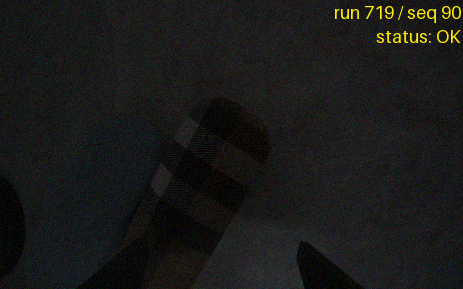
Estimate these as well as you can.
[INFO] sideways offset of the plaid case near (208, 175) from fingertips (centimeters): left: 1.0
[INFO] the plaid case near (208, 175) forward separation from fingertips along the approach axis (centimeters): 1.8
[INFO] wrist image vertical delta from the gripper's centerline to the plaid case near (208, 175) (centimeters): up: 3.2
